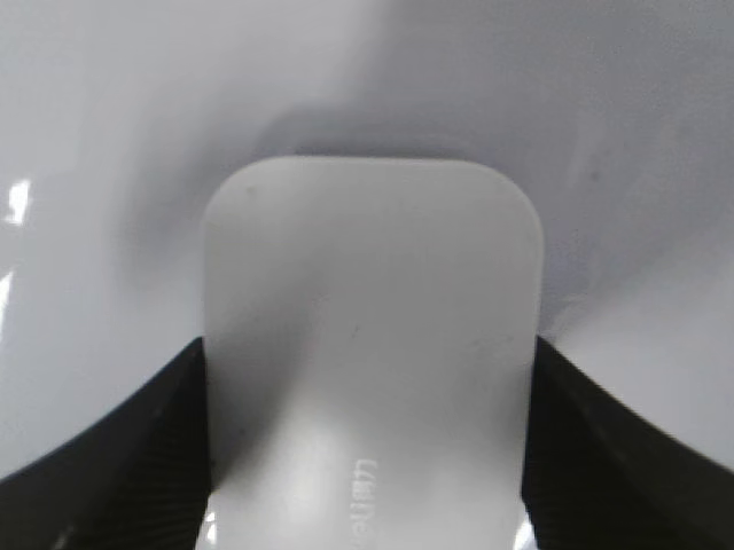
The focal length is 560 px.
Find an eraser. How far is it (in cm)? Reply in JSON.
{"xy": [367, 332], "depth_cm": 10.0}
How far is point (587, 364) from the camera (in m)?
0.14
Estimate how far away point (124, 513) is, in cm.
6.8
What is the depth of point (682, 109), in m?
0.12
